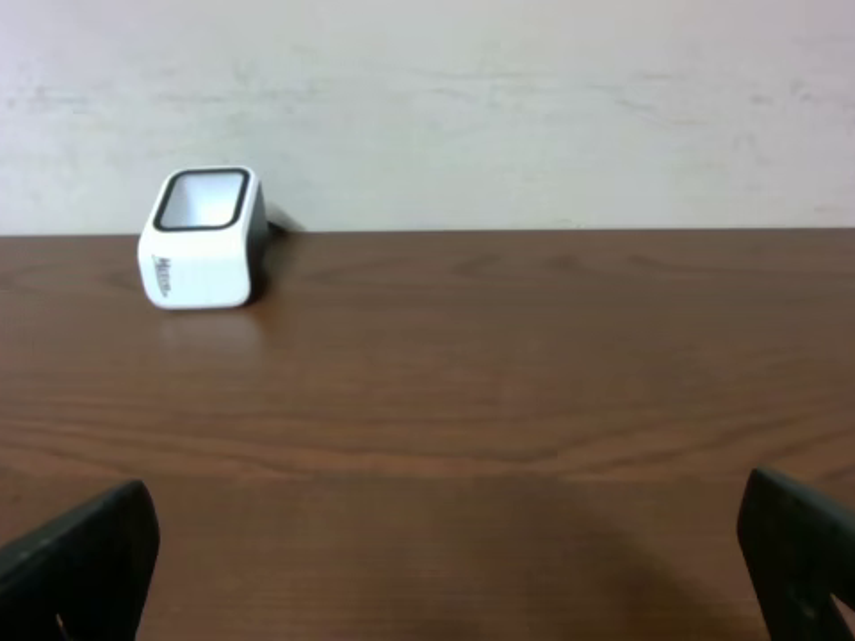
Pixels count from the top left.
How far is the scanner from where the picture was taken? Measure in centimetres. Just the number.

45.5

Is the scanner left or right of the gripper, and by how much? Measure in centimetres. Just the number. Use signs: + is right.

-18.9

